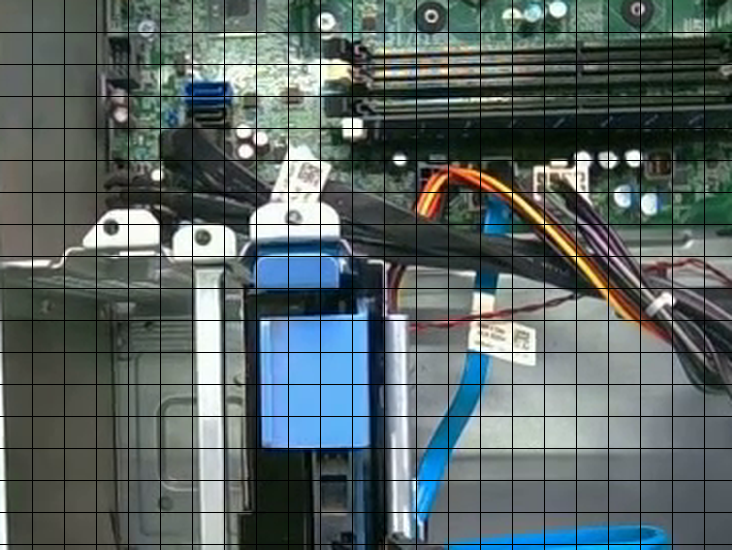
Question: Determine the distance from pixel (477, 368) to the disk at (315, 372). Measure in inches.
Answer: 4.2 in

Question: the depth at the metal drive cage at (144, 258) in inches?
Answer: 6.7 in

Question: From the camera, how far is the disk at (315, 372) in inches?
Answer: 6.2 in

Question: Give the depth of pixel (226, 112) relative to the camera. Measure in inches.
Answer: 11.8 in

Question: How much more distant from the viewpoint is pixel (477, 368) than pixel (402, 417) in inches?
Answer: 3.3 in

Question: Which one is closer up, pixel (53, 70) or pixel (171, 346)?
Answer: pixel (53, 70)

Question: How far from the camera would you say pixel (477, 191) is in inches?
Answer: 11.5 in

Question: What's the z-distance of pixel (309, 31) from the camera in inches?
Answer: 12.1 in

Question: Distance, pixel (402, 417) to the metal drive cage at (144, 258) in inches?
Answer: 2.5 in

